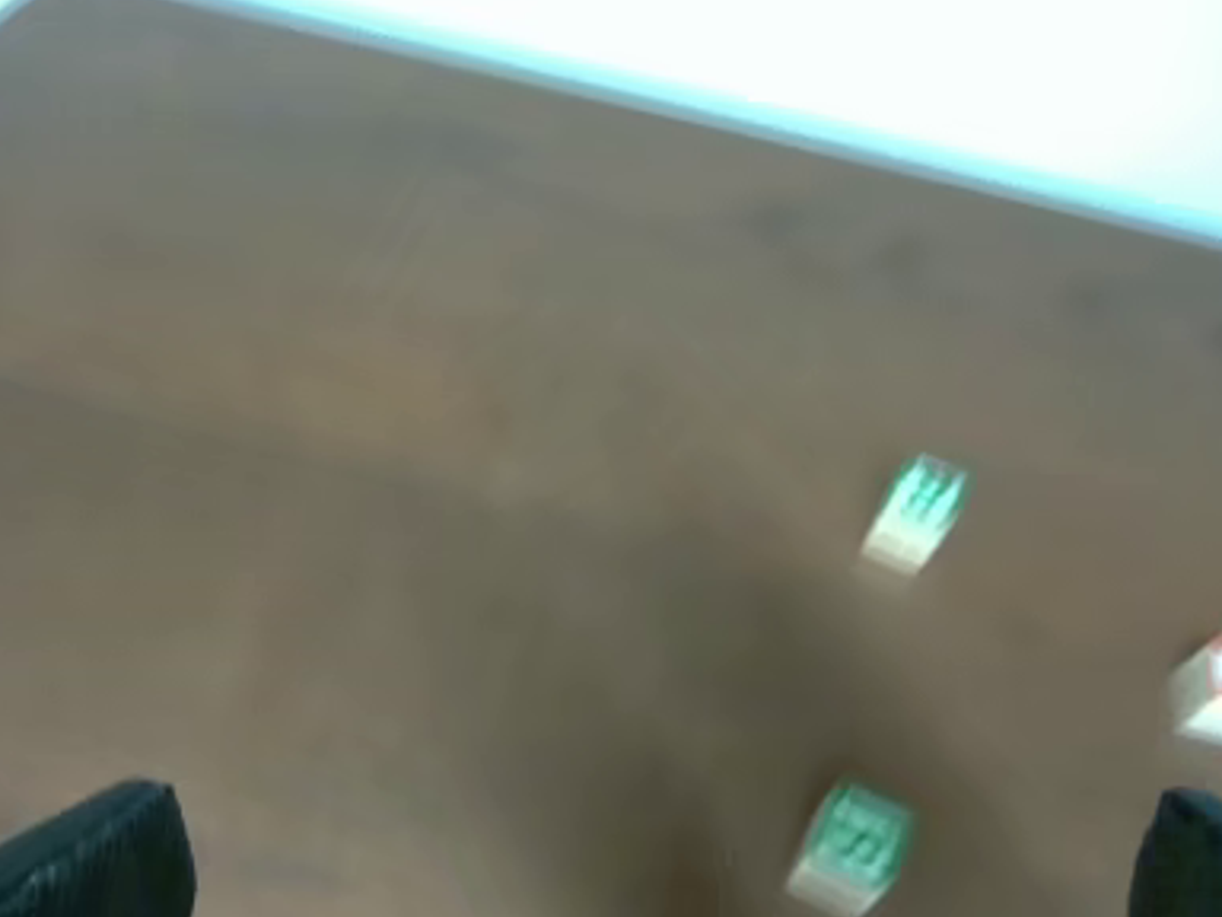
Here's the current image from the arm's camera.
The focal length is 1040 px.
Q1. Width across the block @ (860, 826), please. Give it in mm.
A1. around 33mm

